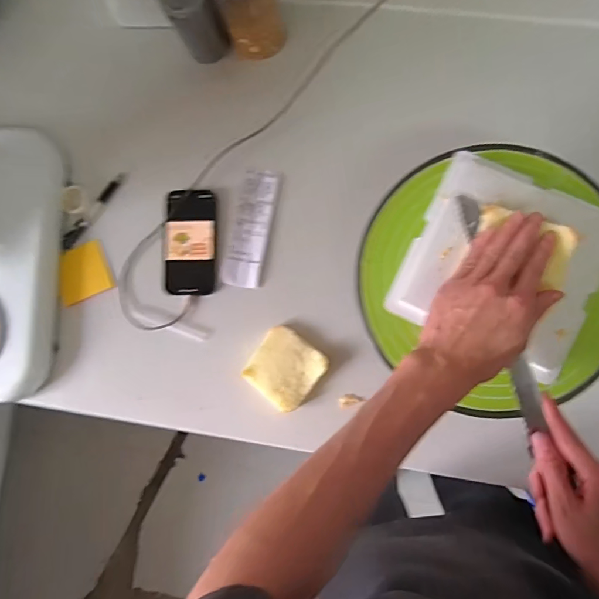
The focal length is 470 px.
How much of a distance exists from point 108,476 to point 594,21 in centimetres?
187.7

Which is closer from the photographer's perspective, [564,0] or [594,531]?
[594,531]

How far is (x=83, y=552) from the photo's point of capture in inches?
64.89

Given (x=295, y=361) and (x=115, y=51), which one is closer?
(x=295, y=361)

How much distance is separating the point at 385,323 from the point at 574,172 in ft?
0.867

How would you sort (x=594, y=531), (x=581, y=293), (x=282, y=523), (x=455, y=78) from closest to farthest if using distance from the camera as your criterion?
(x=282, y=523), (x=594, y=531), (x=581, y=293), (x=455, y=78)

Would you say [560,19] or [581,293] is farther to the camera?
[560,19]

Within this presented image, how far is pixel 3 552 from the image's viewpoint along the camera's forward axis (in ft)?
5.555

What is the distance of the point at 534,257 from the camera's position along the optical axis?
42.3 cm

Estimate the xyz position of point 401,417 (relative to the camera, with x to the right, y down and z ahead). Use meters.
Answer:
(0.081, 0.092, 0.359)

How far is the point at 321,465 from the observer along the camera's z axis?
0.332m

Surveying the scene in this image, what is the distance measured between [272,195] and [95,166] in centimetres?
26.0

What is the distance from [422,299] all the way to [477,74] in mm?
418

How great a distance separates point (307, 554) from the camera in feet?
1.001

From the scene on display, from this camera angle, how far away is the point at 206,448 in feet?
4.750

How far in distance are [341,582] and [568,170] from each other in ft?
1.590

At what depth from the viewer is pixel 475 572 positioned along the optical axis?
1.341 ft

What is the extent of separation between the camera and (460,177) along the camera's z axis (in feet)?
1.616

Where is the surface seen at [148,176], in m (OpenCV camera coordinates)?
(-0.219, -0.180, 0.704)

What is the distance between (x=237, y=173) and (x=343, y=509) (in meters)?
0.496

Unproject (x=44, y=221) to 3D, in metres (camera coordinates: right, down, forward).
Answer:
(-0.358, -0.109, 0.688)

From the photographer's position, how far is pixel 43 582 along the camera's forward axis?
1.622 metres

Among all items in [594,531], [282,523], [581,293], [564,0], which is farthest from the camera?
[564,0]
